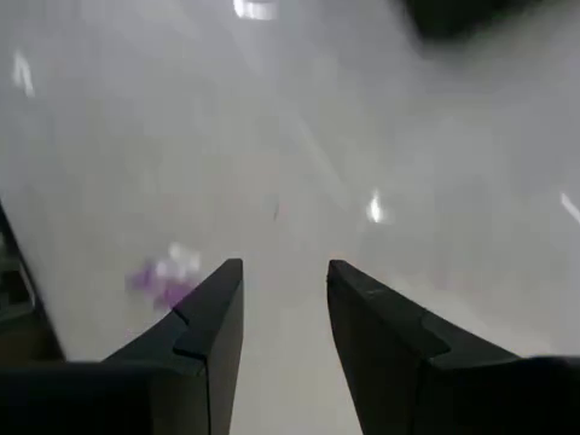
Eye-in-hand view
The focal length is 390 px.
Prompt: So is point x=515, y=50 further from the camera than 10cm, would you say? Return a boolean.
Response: True

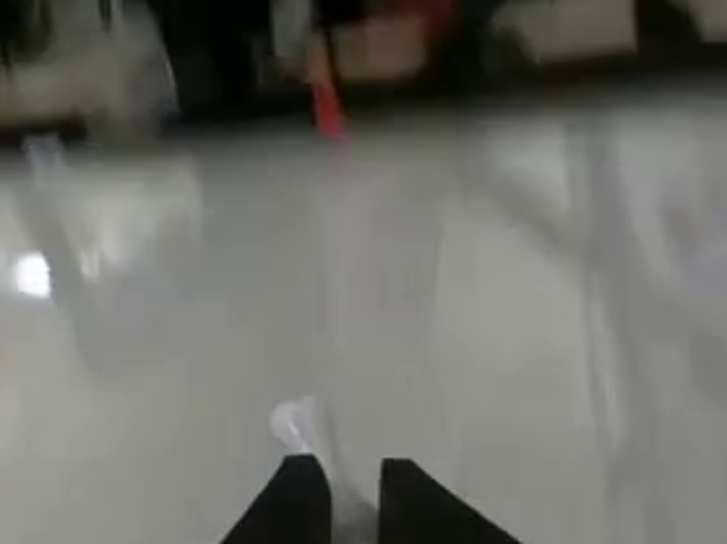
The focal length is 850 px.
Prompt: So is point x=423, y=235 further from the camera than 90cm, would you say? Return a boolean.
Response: False

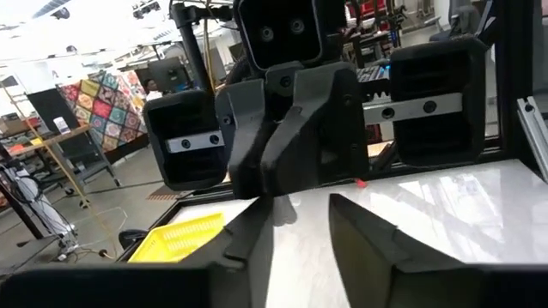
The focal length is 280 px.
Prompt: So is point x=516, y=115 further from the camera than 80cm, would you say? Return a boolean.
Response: False

